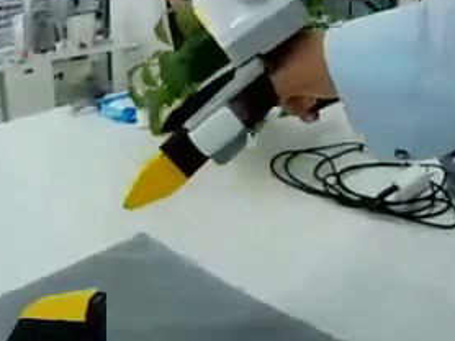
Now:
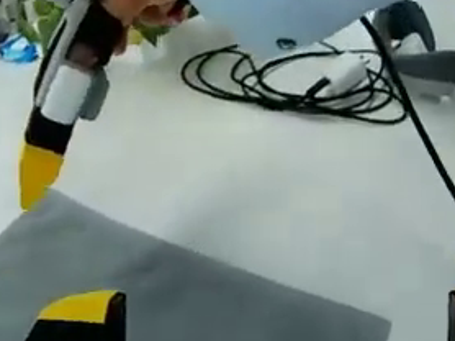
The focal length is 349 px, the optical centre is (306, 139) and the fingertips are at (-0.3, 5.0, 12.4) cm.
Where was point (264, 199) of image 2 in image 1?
[331, 273]
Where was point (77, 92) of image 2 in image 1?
[228, 132]
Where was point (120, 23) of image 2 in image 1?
[277, 99]
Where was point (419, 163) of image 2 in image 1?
out of view
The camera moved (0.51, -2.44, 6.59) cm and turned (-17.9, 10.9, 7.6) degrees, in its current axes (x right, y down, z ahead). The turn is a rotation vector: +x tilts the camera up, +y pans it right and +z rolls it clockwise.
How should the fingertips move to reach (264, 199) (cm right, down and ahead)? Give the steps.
Same point in image 1: (331, 273)
Lens distortion: too large to triangulate
Depth by eye ≈ 29.6 cm
Right of the camera = (x - centre x) × depth / focal length = (264 - 306) × 29.6 / 349 = -3.6 cm
Down from the camera = (y - centre y) × depth / focal length = (199 - 139) × 29.6 / 349 = 5.1 cm
Offset = (right, down, depth) - fingertips = (-3.6, 5.1, 29.6) - (-0.3, 5.0, 12.4) = (-3.3, 0.1, 17.2) cm
Between the fingers? no
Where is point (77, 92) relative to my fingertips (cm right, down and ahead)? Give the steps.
Same point in image 1: (228, 132)
Lens distortion: too large to triangulate
Depth by eye ≈ 14.8 cm
Right of the camera ≈ -11.5 cm
Down from the camera ≈ -2.4 cm
Offset = (right, down, depth) - fingertips = (-11.5, -2.4, 14.8) - (-0.3, 5.0, 12.4) = (-11.2, -7.4, 2.4) cm
Between the fingers? no
